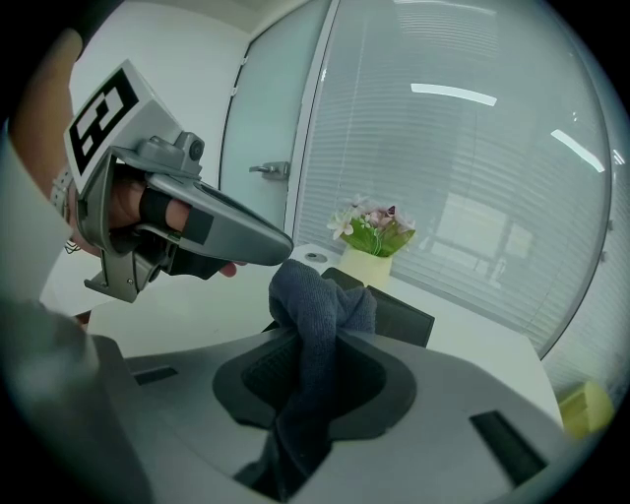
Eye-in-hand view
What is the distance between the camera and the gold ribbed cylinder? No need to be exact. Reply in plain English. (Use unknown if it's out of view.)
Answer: unknown
Give a pixel on a dark blue cloth, and its distance along the optical axis in inches. (Use unknown if it's out of view.)
Answer: 313,305, 4 in
